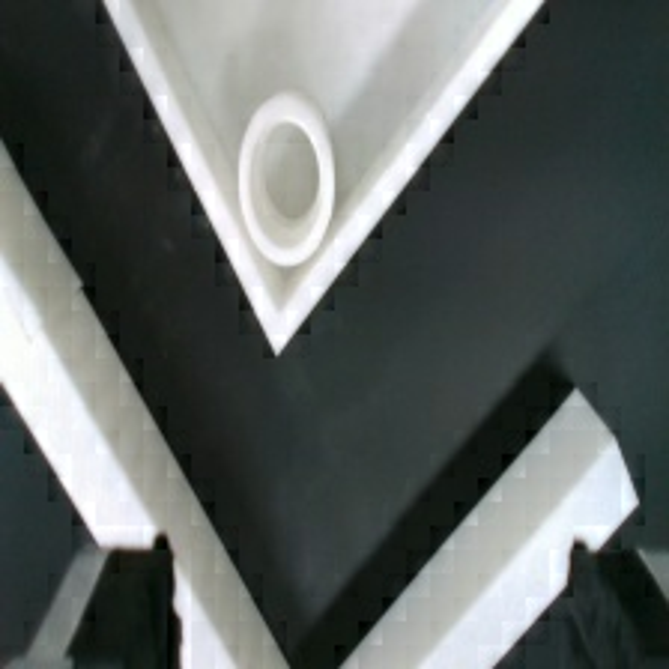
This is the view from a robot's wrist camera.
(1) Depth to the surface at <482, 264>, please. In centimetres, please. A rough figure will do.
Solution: 19 centimetres
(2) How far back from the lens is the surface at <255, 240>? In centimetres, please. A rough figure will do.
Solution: 16 centimetres
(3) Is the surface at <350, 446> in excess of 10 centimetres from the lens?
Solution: Yep
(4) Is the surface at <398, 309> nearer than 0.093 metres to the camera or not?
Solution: Nope
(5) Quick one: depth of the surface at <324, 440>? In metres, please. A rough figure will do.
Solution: 0.20 metres
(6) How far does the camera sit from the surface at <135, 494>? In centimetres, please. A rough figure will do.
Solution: 17 centimetres
